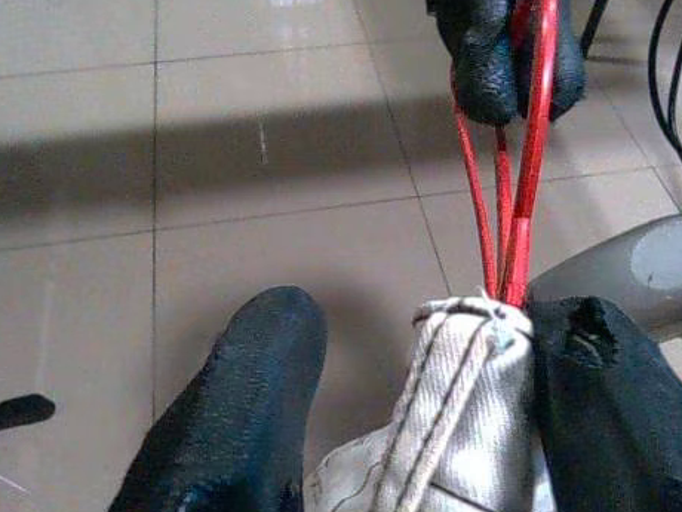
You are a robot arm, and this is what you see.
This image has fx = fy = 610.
[request] By what amount is the spot at pixel x=54, y=444 deeper than the spot at pixel x=449, y=511?
[reply] 872 mm
[request] Of the spot at pixel x=150, y=272 and the spot at pixel x=252, y=362, which lies nearer to the camera?
[reply] the spot at pixel x=252, y=362
[request] Checking: how far is the spot at pixel x=599, y=260 from my camera right now?
[reply] 428 mm
